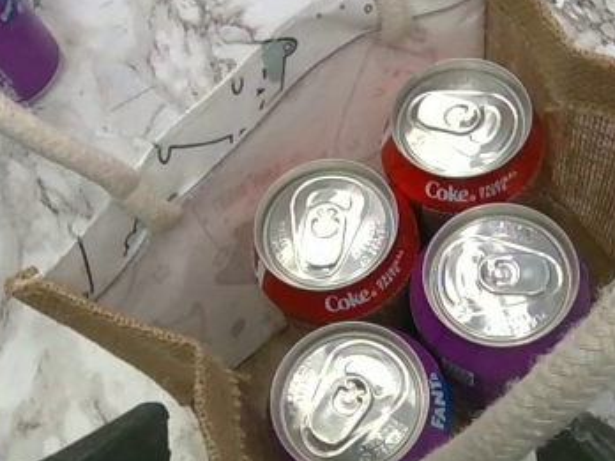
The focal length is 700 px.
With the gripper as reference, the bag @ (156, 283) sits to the left.
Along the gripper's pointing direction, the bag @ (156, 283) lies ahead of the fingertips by 102 mm.
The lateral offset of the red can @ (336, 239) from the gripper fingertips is 9 mm to the left.
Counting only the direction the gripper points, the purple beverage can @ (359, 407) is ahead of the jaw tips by 48 mm.
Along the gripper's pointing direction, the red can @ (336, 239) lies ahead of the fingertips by 105 mm.
